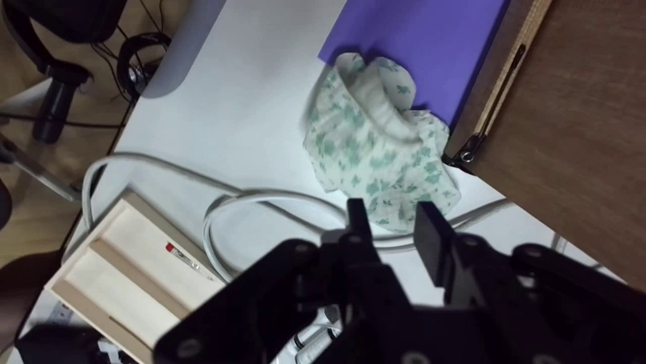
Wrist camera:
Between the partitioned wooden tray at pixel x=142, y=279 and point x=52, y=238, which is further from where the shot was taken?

point x=52, y=238

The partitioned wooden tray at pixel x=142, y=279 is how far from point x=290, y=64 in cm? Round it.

34

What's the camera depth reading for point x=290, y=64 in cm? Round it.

39

